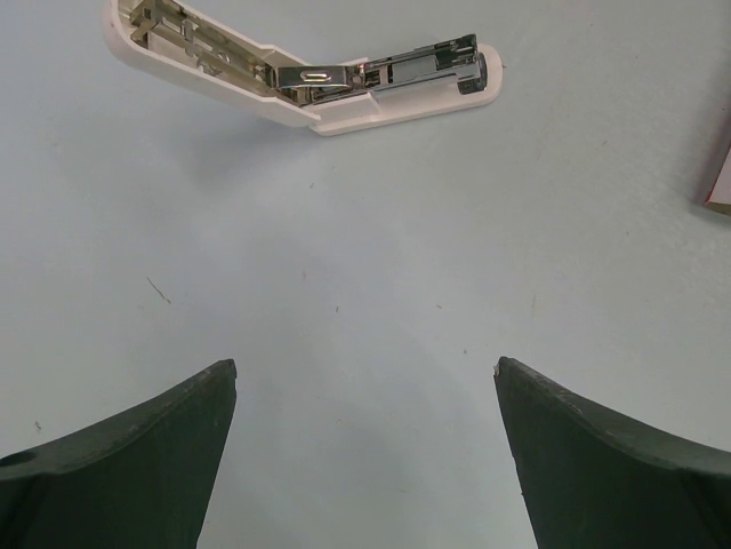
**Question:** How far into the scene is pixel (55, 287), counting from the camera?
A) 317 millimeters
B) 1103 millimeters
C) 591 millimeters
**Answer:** A) 317 millimeters

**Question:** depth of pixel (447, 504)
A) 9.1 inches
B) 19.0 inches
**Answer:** A) 9.1 inches

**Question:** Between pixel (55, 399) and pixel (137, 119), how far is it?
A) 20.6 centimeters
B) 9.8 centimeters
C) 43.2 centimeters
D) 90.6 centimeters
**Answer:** A) 20.6 centimeters

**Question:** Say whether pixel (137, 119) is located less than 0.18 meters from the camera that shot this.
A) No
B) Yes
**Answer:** A) No

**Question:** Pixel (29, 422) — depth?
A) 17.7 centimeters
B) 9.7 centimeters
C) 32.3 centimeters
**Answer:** C) 32.3 centimeters

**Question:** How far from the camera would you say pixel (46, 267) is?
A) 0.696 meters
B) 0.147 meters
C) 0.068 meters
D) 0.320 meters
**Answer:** D) 0.320 meters

